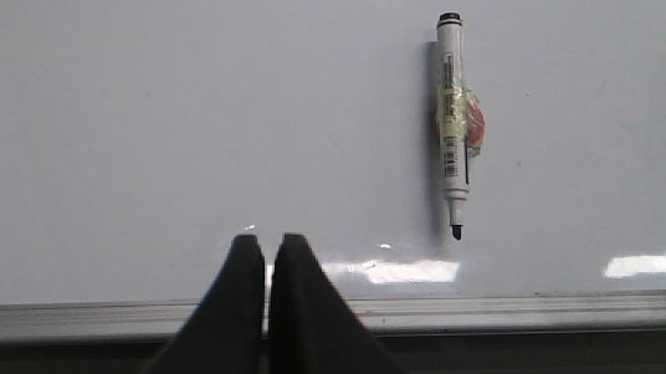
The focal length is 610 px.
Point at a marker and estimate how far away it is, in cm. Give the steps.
Pixel: (451, 98)
Edges: (450, 12), (455, 237)
Span in the image = sqrt((455 - 450)^2 + (237 - 12)^2) = 225 px
Physical span: about 13.5 cm
Depth = focal length * physical span / span in the image = 610 * 13.5 / 225 = 36.6 cm
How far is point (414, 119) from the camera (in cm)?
37.6
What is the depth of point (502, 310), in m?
0.341
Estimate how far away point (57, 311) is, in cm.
32.5
